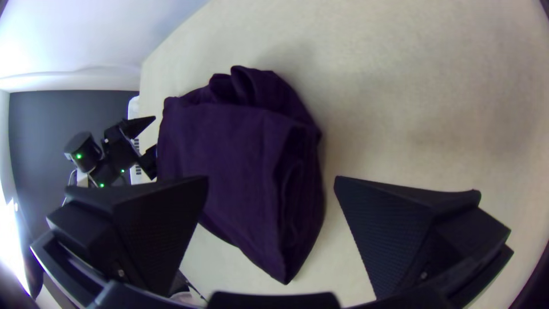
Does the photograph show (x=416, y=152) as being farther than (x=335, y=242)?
No

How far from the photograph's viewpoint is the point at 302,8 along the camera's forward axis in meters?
0.172

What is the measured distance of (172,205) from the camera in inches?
2.61

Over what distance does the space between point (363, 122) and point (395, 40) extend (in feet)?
0.236

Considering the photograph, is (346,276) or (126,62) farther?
(126,62)

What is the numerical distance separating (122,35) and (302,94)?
0.724 metres

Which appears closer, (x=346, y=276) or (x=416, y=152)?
(x=416, y=152)

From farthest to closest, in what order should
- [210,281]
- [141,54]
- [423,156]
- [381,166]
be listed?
[141,54]
[210,281]
[381,166]
[423,156]

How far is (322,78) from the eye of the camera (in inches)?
6.48

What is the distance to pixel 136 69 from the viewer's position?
2.847ft

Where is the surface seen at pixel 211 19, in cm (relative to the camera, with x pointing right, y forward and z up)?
(-10.9, 28.4, 19.1)

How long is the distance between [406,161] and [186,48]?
403 mm

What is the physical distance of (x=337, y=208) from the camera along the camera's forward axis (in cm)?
15.9

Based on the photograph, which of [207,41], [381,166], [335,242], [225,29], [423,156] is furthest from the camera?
[207,41]

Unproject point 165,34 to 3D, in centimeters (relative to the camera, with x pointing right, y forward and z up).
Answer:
(-39.3, 56.4, 34.7)

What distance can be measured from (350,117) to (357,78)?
0.032 m

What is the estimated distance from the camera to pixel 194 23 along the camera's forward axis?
325mm

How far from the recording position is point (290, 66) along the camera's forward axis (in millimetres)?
186

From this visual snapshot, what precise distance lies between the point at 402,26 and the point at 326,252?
0.217m

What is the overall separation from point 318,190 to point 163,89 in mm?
445

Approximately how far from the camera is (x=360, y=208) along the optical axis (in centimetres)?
7.8

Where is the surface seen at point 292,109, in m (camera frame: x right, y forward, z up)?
(0.016, 0.175, 0.020)

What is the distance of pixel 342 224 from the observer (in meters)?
0.156
